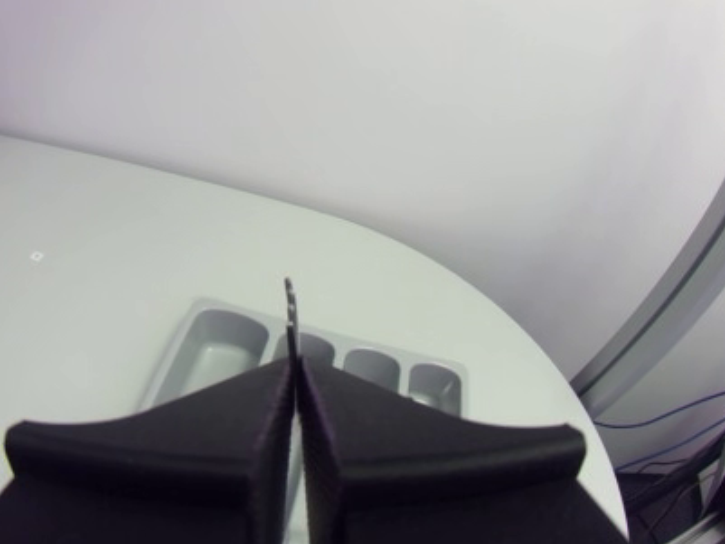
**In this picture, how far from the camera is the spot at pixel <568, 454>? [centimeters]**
4.4cm

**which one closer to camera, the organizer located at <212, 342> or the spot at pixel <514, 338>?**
The organizer located at <212, 342>

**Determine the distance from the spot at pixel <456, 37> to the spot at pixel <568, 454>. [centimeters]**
52.8cm

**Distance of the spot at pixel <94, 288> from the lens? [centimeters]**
42.3cm

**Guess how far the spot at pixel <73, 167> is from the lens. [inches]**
23.0in

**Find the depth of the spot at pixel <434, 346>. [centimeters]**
49.8cm

